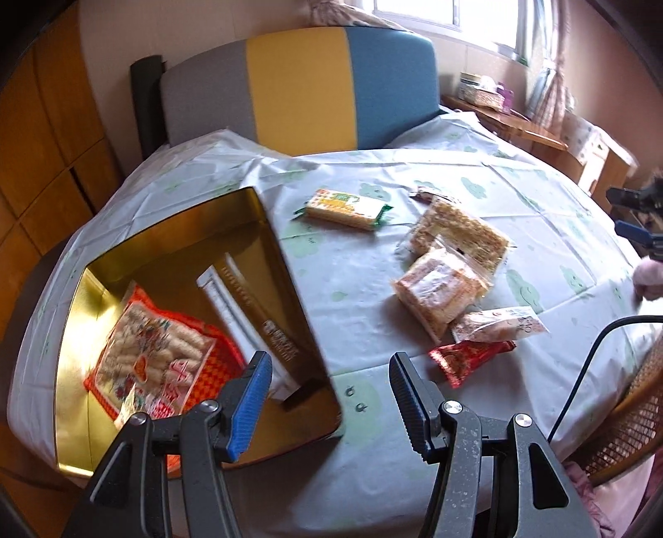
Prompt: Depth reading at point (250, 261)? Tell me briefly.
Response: Roughly 26.8 cm.

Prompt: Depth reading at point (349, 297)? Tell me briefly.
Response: Roughly 23.3 cm.

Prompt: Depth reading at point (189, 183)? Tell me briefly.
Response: Roughly 42.3 cm.

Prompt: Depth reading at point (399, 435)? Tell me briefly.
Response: Roughly 15.5 cm.

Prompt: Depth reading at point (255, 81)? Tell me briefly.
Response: Roughly 66.9 cm.

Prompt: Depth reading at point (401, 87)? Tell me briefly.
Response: Roughly 72.9 cm.

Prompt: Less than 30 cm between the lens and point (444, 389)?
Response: yes

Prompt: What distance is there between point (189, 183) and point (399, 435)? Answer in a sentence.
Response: My estimate is 52.9 cm.

